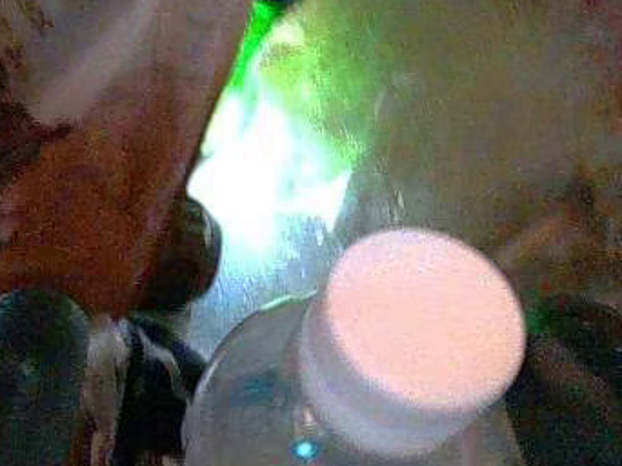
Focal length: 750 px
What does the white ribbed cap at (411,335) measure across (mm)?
It's about 23 millimetres across.
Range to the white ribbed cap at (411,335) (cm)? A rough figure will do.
The camera is 9 centimetres from the white ribbed cap at (411,335).
